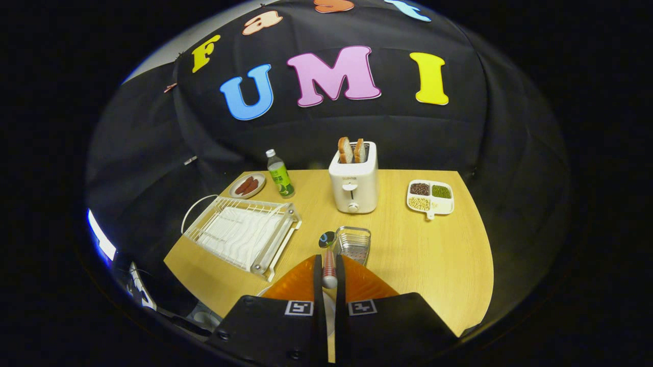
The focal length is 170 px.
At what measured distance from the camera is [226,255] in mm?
400

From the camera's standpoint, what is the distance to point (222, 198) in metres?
0.583

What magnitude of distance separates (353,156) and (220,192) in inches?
42.28

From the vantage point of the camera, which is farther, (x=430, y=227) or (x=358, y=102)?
(x=358, y=102)

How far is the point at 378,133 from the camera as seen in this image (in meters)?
0.669

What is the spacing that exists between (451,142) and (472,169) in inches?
10.15

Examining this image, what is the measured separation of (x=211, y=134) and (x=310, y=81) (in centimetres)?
73.3

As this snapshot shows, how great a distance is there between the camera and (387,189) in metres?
0.560

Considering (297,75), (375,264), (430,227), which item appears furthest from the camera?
(297,75)

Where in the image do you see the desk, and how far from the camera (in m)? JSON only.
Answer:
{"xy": [423, 250], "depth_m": 0.341}

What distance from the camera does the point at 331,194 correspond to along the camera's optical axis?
59.3 centimetres

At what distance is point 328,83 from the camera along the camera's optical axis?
543mm

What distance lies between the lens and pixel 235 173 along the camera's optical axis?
3.329 ft

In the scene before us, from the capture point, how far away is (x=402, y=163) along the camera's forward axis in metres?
0.746

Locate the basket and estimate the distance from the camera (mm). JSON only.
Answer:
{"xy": [354, 243], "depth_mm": 376}

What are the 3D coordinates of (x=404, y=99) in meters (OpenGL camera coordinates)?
(0.301, 0.423, -0.532)

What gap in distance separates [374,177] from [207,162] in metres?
1.103

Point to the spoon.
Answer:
[329,255]

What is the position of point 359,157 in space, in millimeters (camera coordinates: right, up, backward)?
(79, 102, -446)

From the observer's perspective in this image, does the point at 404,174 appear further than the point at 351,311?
Yes
